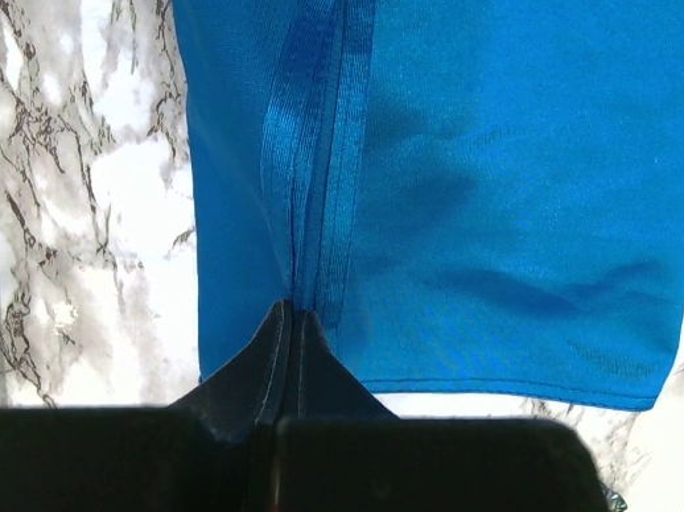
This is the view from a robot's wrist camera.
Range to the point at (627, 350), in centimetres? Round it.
21
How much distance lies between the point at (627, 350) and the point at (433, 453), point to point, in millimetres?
206
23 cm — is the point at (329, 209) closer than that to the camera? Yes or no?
Yes.
